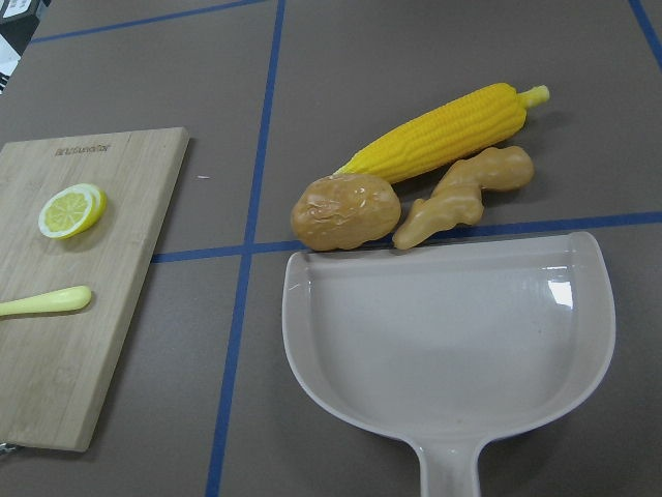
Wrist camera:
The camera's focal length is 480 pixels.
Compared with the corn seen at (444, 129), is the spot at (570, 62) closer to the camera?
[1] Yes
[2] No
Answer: [2] No
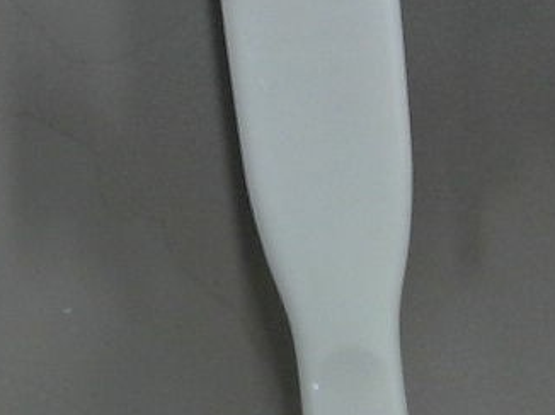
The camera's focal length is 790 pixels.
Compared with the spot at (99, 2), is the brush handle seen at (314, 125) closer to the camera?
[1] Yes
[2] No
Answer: [1] Yes
